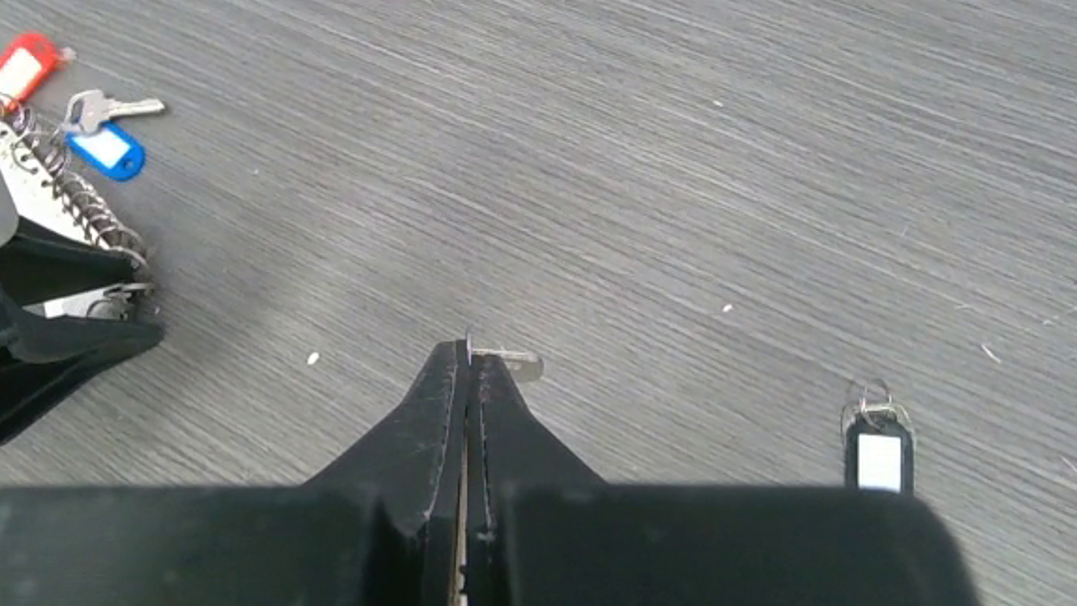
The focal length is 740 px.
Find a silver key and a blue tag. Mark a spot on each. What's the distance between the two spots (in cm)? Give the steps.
Silver key: at (91, 107), depth ~ 37.0 cm
Blue tag: at (111, 151), depth ~ 35.9 cm
Gap in the image plane ~ 2.9 cm
Depth gap = 37.0 - 35.9 = 1.1 cm
Straight-line distance = sqrt(gap in the image plane**2 + depth gap**2) = sqrt(2.9**2 + 1.1**2) = 3.1 cm
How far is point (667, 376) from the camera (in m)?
0.29
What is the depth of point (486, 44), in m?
0.34
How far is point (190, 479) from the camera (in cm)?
30.9
